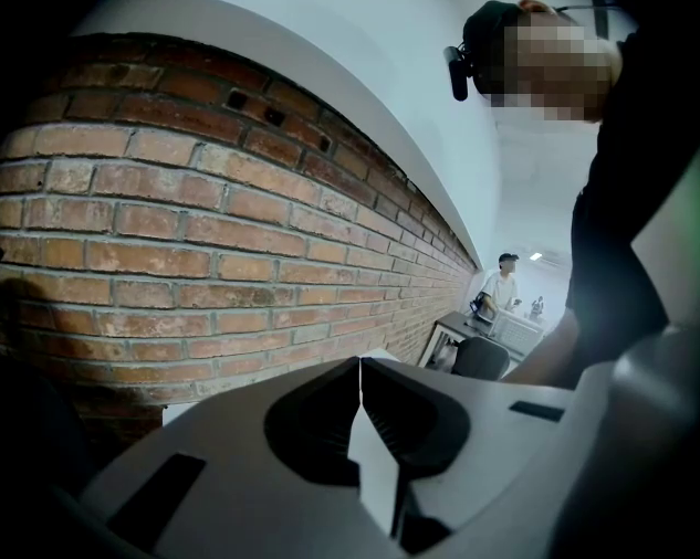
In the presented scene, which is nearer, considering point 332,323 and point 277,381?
point 277,381

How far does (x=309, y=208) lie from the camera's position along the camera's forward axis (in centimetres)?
33.8

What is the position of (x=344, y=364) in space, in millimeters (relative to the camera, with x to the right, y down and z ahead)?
(-4, 54, 99)

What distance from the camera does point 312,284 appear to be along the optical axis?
0.407m

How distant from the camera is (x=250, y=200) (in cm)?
25.8

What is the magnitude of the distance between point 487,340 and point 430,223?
99.4 centimetres

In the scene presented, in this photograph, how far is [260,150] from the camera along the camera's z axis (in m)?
0.234

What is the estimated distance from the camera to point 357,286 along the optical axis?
52.5 centimetres

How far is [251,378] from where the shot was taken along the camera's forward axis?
0.360 metres

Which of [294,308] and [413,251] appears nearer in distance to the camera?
[294,308]

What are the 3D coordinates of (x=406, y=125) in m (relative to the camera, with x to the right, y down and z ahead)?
(0.111, -0.308, 0.251)

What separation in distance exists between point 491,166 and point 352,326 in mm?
1669

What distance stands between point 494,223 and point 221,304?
317.2 centimetres

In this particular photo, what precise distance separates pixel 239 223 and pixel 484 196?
1454 mm

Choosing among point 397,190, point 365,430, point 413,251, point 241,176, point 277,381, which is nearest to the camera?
point 277,381

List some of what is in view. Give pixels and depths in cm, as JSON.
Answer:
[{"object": "desk", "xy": [455, 325], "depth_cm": 136.9}, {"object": "office chair", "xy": [480, 358], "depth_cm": 99.4}]

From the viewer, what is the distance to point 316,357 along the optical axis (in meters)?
0.498

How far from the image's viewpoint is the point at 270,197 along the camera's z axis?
279mm
